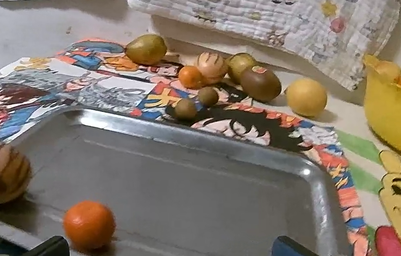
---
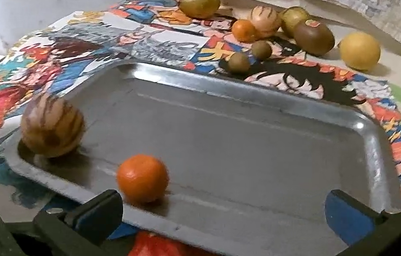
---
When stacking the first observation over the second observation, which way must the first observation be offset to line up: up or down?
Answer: up
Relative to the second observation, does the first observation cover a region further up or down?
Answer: up
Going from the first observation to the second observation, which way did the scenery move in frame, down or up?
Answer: up
